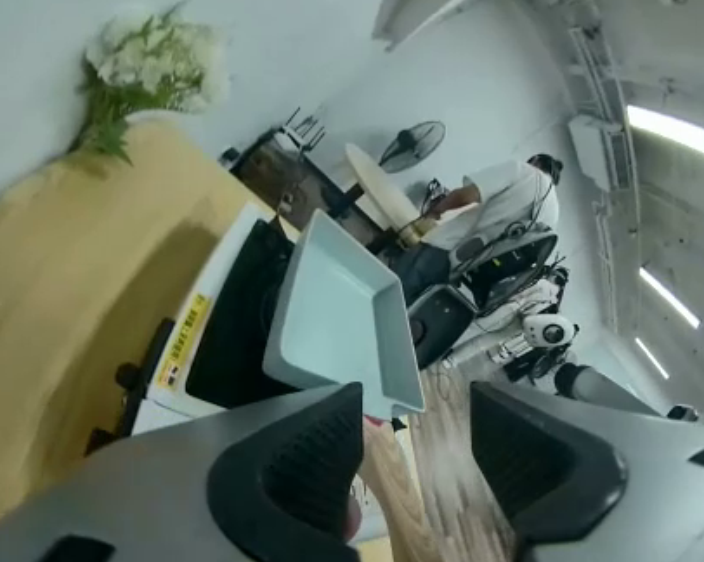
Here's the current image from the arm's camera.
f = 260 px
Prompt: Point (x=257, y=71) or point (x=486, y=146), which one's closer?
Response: Point (x=257, y=71)

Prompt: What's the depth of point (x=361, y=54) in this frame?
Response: ~1.615 m

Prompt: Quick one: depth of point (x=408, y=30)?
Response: ~1.138 m

